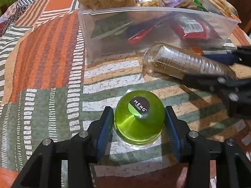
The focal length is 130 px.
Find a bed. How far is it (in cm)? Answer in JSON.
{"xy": [39, 58], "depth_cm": 16.3}
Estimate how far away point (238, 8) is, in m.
1.38
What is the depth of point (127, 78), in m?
0.16
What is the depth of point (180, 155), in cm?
6.3
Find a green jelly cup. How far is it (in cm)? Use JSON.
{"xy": [139, 122], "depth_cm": 9.5}
